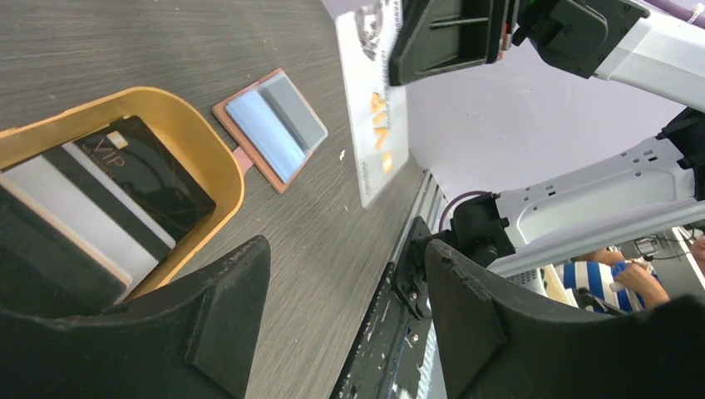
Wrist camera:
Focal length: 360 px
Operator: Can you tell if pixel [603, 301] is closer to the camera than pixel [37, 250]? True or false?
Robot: false
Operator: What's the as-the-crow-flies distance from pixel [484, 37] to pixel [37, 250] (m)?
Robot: 0.260 meters
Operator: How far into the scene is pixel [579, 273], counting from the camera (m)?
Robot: 1.451 meters
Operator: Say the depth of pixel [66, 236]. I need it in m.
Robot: 0.185 meters
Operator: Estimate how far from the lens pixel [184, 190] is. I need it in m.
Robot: 0.258 meters
